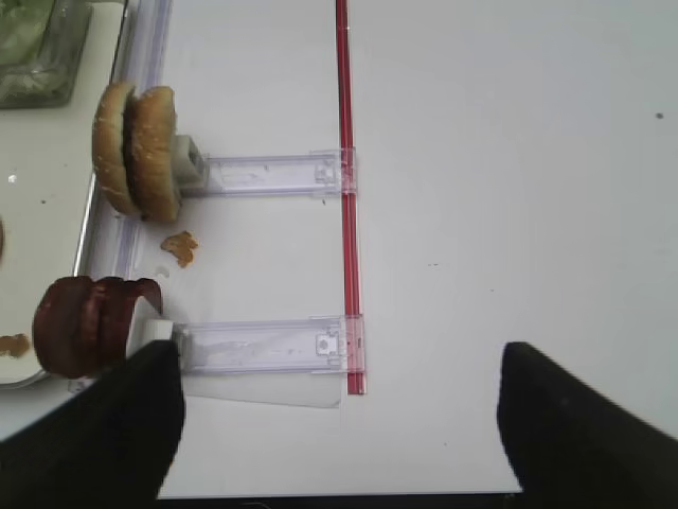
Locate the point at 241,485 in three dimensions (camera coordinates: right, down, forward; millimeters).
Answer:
(-61, 149, 315)

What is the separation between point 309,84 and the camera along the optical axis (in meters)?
0.439

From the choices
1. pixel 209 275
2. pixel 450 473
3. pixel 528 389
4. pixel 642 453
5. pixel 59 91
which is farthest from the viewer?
pixel 59 91

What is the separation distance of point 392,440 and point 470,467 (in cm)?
4.9

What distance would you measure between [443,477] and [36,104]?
0.418 metres

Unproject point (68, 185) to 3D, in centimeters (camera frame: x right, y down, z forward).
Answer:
(-21.1, -4.1, 40.2)

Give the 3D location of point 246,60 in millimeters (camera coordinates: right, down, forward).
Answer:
(-83, -154, 451)

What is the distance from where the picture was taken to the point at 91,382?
1.119 ft

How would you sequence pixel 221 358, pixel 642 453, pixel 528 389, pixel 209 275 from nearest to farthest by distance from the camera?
pixel 642 453 < pixel 528 389 < pixel 221 358 < pixel 209 275

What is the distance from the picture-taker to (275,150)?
16.24 inches

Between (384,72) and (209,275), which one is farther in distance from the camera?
(384,72)

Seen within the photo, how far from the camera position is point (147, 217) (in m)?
0.390

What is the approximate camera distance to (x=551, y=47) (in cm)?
45.0

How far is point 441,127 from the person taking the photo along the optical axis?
41.8 centimetres

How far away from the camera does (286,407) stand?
1.089 feet

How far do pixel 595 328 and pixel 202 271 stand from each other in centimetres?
27.2

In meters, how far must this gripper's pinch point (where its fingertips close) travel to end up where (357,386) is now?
0.225

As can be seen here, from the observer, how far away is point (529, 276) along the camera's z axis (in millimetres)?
364

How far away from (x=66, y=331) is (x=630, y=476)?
0.291 meters

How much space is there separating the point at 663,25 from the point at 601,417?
0.495m

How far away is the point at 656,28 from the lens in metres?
0.457

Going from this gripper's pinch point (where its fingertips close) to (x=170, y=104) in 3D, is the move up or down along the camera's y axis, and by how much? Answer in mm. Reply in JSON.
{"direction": "up", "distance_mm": 120}

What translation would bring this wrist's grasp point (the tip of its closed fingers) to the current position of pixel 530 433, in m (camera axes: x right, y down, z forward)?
(0.037, 0.005, -0.017)

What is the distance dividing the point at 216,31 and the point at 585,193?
34.0 cm

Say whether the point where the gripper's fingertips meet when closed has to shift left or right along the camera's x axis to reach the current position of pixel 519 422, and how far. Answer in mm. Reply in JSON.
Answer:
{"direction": "right", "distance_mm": 37}

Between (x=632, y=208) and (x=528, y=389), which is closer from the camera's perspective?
(x=528, y=389)

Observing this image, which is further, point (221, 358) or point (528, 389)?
point (221, 358)
